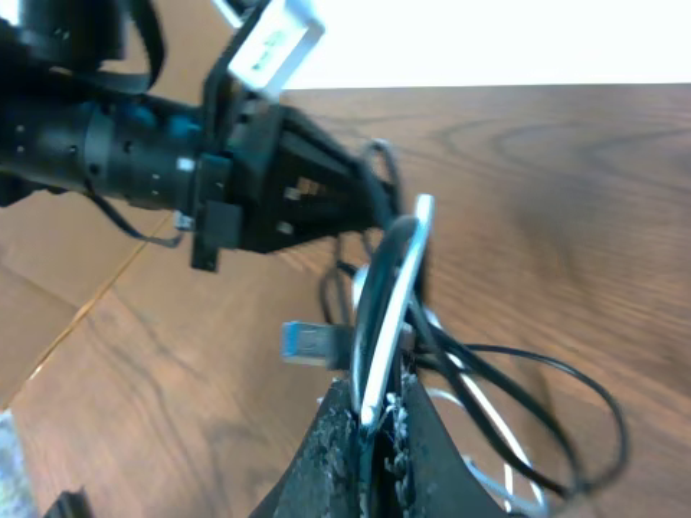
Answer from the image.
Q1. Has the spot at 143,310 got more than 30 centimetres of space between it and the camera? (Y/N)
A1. Y

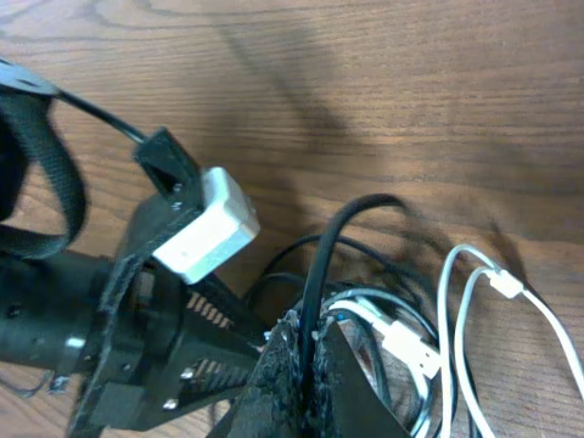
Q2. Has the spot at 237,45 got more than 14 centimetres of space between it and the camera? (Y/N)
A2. Y

